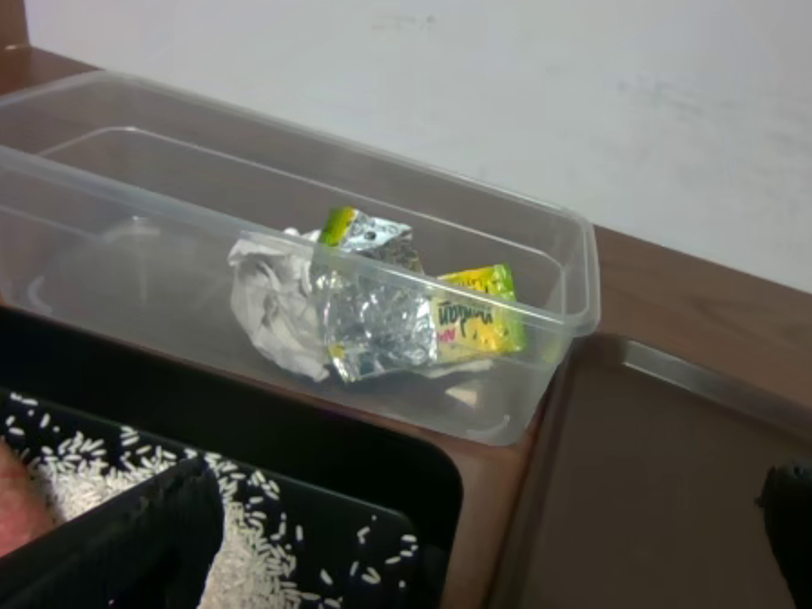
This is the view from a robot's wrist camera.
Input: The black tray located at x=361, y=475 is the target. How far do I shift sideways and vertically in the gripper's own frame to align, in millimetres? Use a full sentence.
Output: The in-plane displacement from the gripper axis to the black tray located at x=361, y=475 amounts to 60 mm left and 127 mm down.
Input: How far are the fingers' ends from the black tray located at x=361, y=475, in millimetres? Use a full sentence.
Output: The separation between the fingertips and the black tray located at x=361, y=475 measures 194 mm.
